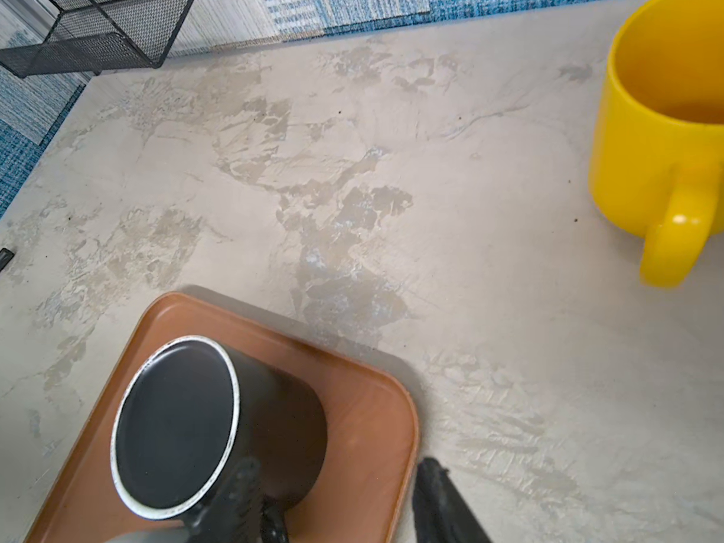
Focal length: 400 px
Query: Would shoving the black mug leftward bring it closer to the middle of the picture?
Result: No
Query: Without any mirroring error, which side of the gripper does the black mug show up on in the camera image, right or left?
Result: Left
